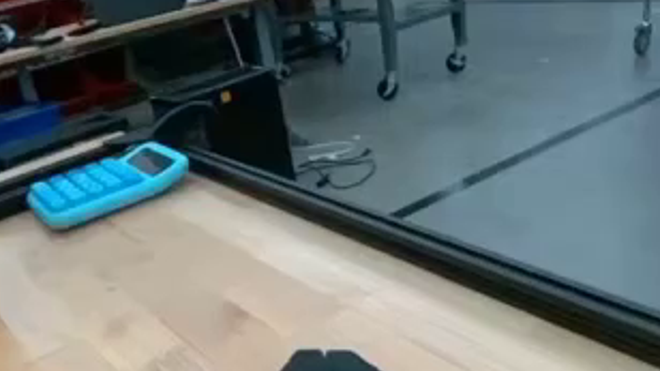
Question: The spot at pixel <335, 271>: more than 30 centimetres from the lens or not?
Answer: yes

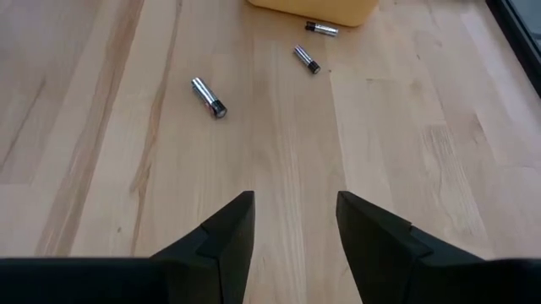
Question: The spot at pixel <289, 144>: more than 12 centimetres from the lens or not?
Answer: yes

